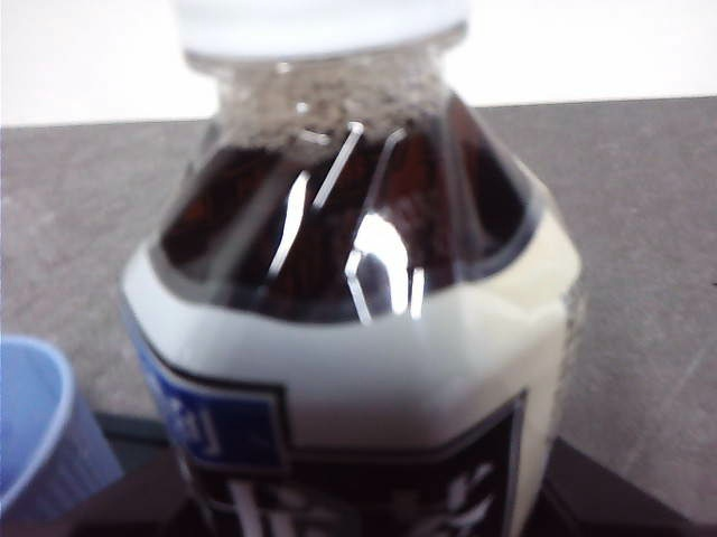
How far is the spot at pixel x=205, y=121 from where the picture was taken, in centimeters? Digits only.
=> 60.9
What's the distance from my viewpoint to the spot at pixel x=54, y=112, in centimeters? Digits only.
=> 62.8
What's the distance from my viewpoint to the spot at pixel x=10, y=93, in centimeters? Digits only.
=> 62.1
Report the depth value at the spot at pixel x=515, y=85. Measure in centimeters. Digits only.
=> 51.1
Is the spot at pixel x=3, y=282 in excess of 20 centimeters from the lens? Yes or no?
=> yes
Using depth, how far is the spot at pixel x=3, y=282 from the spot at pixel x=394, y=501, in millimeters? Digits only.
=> 420
